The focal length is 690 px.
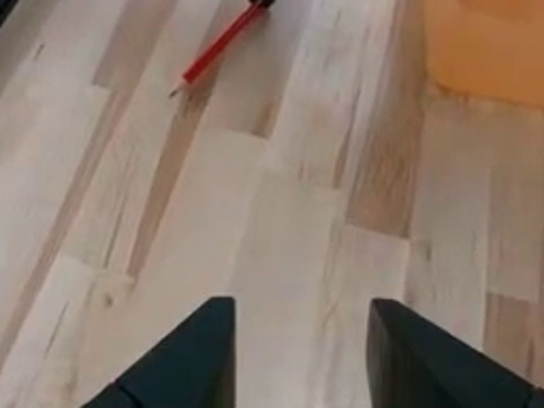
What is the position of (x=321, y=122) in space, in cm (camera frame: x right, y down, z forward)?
(3.0, -5.0, 42.9)

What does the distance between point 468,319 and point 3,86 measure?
29.5cm

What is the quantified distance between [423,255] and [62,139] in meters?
0.212

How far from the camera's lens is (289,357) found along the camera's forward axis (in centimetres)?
33.6

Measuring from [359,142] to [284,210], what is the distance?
0.238 feet

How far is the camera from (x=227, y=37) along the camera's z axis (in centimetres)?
45.2

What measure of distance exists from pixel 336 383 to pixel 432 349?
25.5cm

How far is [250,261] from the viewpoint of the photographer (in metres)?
0.364

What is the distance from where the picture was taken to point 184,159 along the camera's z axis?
0.395 metres

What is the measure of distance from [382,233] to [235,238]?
83 mm

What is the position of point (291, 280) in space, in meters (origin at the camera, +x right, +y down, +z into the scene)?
(0.010, 0.040, 0.361)

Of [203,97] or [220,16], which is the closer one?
[203,97]

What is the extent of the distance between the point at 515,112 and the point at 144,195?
252 millimetres

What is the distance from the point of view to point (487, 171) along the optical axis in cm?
42.7

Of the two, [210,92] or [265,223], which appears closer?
[265,223]

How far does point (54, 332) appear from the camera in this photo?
0.324 metres

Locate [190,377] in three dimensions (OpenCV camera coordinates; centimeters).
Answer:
(-0.9, 1.9, 7.7)

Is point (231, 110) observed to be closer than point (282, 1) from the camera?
Yes

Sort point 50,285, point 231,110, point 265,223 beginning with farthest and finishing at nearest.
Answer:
point 231,110, point 265,223, point 50,285

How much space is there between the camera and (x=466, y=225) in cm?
40.1

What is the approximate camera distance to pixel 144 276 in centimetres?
34.8

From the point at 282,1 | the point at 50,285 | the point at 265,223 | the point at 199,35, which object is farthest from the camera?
the point at 282,1

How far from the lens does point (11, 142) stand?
382 millimetres
